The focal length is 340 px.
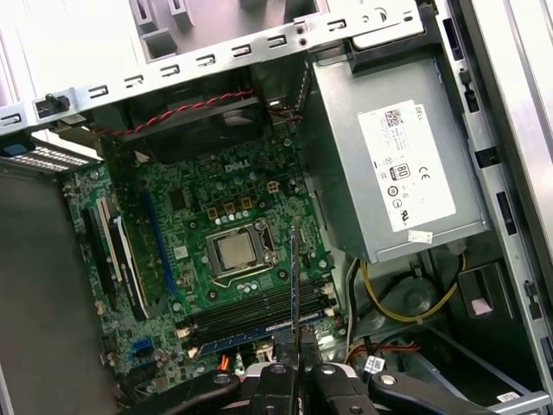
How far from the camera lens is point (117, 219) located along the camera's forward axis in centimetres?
28.8

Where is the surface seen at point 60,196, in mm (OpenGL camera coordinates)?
(-221, 15, -350)

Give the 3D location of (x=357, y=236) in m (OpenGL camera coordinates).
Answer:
(0.056, -0.017, -0.233)

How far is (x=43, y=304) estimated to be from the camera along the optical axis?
285mm

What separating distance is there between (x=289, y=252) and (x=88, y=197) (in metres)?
0.22

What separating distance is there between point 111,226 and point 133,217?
0.02m

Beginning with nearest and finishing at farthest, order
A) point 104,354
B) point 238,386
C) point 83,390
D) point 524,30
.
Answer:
point 238,386 < point 524,30 < point 83,390 < point 104,354

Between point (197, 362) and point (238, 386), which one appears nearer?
point (238, 386)

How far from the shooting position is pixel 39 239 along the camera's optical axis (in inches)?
11.96

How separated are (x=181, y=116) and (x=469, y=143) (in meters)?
0.18

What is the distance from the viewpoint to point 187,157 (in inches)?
11.95

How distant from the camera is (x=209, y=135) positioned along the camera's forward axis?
262 millimetres

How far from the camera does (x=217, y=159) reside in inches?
14.07

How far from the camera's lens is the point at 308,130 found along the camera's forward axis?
0.30 meters

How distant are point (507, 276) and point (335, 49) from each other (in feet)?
0.59

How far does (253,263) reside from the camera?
349mm

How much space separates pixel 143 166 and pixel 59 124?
14.3cm

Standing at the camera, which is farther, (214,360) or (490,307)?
(214,360)

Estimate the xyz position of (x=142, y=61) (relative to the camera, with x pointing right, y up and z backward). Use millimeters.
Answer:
(-146, 164, -374)

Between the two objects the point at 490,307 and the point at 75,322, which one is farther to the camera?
the point at 75,322

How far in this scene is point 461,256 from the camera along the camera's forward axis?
28.7 centimetres

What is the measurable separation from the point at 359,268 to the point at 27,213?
31.3 cm

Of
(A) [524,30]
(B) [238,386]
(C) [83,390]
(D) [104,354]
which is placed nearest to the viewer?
(B) [238,386]
